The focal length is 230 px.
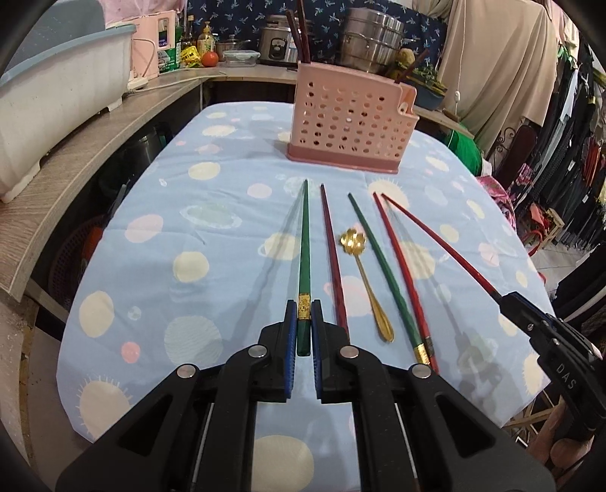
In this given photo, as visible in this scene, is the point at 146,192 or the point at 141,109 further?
the point at 141,109

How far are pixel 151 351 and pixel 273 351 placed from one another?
0.13m

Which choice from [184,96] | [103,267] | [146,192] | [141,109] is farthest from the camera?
[184,96]

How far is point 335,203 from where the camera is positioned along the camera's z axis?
28.0cm

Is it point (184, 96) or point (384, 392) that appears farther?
point (184, 96)

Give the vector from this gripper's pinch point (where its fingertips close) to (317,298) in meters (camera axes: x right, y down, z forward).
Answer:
(0.012, 0.010, 0.066)

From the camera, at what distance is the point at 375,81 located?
0.767 ft

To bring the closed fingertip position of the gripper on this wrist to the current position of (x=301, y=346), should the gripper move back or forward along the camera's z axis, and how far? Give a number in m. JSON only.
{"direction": "back", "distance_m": 0.021}

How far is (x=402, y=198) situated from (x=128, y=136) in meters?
0.42

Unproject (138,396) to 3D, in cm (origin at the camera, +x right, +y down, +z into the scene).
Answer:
(-12.4, 11.4, 11.3)

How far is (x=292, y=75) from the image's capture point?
2.202ft

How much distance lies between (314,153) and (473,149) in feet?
3.63

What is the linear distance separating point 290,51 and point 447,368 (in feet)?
3.69

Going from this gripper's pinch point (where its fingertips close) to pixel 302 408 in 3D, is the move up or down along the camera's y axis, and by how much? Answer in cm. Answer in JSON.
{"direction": "down", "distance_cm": 8.1}

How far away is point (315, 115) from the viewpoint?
0.28 meters

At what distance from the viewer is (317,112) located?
10.81 inches

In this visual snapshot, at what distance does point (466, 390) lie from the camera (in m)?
0.15

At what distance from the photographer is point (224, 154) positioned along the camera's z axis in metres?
0.32

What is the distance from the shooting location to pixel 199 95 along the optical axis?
602 millimetres

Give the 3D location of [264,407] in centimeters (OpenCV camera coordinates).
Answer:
(-2.7, 11.3, 13.3)

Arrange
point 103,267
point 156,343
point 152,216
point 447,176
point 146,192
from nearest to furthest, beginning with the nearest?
point 156,343 → point 103,267 → point 152,216 → point 146,192 → point 447,176

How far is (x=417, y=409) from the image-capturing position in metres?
0.05

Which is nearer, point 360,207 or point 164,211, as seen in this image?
point 164,211

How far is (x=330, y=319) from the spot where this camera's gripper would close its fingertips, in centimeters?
6.4

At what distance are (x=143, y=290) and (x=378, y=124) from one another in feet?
1.13

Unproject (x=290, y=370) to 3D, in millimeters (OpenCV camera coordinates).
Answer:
(-5, 44, 73)

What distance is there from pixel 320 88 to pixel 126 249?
0.29 metres
